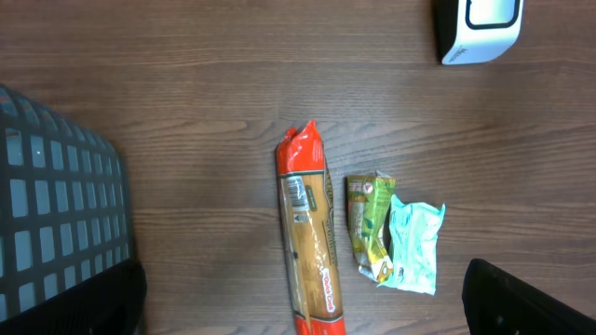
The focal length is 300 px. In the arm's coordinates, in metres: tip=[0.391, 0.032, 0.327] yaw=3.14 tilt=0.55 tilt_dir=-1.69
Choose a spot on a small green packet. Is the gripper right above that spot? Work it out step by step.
Small green packet: at (370, 223)
Going straight down, the gripper lands at: (282, 214)
Offset right in the picture ≈ 0.107 m
Offset up in the picture ≈ -0.009 m
Picture right, in the arm's axes = (cos(yaw), sin(yaw)) = (cos(3.14), sin(3.14)) = (-1.000, 0.002)
Picture up, in the arm's axes = (-sin(yaw), cos(yaw)) = (-0.002, -1.000)
Move = offset right · picture right + offset up · picture up = 0.107 · (-1.000, 0.002) + (-0.009) · (-0.002, -1.000) = (-0.107, 0.009) m
Target = tip + move = (0.391, 0.032) + (-0.107, 0.009) = (0.284, 0.041) m
Length of the move = √((-0.107)² + 0.009²) = 0.107 m
Lined up (within 0.02 m)? 0.107 ≥ 0.02, so no
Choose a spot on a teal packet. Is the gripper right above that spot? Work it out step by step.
Teal packet: at (413, 247)
Going straight down, the gripper lands at: (282, 214)
Offset right in the picture ≈ 0.177 m
Offset up in the picture ≈ -0.043 m
Picture right, in the arm's axes = (cos(yaw), sin(yaw)) = (cos(3.14), sin(3.14)) = (-1.000, 0.002)
Picture up, in the arm's axes = (-sin(yaw), cos(yaw)) = (-0.002, -1.000)
Move = offset right · picture right + offset up · picture up = 0.177 · (-1.000, 0.002) + (-0.043) · (-0.002, -1.000) = (-0.177, 0.043) m
Target = tip + move = (0.391, 0.032) + (-0.177, 0.043) = (0.214, 0.075) m
Length of the move = √((-0.177)² + 0.043²) = 0.182 m
Lined up (within 0.02 m)? 0.182 ≥ 0.02, so no
